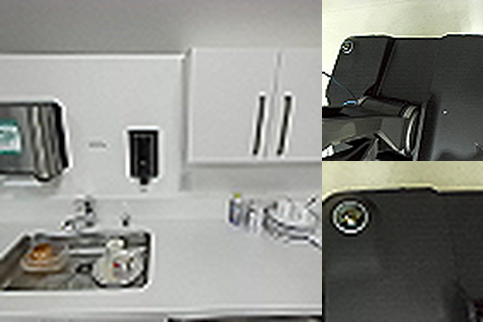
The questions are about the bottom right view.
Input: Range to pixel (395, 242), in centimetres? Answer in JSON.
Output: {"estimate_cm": 46.8}
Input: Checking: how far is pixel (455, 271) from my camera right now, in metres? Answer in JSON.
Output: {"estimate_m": 0.458}
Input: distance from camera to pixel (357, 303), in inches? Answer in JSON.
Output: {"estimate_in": 17.4}
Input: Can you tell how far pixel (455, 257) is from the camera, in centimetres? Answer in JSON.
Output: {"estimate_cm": 49.9}
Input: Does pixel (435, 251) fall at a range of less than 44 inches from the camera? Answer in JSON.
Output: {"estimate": true}
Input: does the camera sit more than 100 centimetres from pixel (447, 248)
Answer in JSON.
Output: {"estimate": false}
